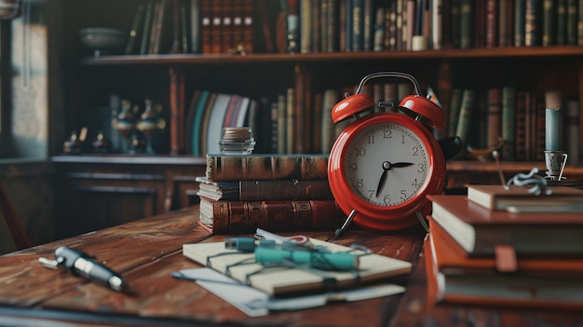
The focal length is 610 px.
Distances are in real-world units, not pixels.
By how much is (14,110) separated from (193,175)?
92 cm

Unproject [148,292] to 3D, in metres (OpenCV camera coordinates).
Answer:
(-0.18, 0.16, 0.75)

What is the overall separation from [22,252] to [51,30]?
1988mm

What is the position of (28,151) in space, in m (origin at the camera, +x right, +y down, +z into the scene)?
(-1.21, -0.06, 2.78)

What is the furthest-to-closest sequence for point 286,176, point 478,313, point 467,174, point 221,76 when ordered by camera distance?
point 221,76
point 467,174
point 286,176
point 478,313

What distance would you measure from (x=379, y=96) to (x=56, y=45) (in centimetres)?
149

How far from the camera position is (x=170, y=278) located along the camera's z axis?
2.71ft

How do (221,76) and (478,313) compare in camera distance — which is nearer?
(478,313)

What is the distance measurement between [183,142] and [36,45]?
0.80 m

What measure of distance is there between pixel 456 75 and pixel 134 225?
6.22ft

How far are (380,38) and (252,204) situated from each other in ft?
4.92

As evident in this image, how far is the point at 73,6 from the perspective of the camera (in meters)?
2.92

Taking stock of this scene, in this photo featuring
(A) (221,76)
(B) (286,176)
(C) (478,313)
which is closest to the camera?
(C) (478,313)

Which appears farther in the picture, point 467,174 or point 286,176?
point 467,174

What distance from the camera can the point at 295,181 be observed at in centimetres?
126

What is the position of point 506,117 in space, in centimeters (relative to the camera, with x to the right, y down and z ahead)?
(87, -19, 246)

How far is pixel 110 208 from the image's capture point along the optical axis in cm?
278

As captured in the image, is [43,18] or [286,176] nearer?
[286,176]

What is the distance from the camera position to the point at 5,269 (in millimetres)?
891

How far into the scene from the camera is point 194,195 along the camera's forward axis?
2.65m

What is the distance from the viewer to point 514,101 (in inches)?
97.2

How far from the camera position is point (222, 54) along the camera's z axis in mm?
2650

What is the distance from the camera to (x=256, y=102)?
273 centimetres
